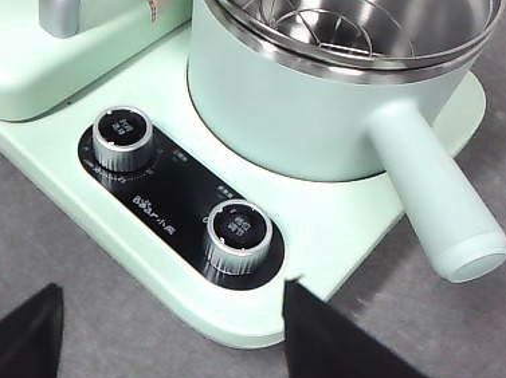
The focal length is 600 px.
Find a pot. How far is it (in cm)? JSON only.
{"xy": [329, 55], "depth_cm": 26.9}
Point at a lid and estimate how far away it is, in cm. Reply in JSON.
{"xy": [422, 8], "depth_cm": 34.7}
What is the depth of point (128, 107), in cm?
33.7
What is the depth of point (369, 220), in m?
0.33
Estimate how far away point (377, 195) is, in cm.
33.7
